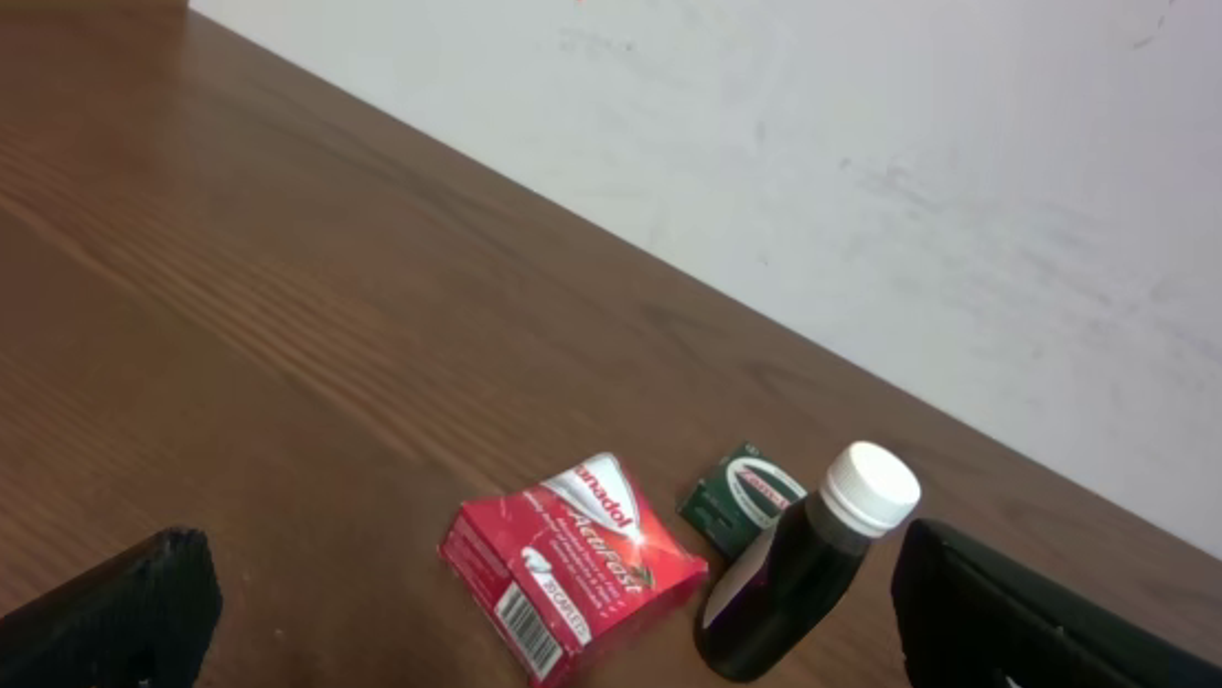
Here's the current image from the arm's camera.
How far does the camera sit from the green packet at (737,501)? about 35.6 centimeters
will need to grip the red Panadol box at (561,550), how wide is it about 8.1 centimeters
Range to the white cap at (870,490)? about 25.6 centimeters
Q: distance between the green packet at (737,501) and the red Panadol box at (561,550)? about 12.4 centimeters
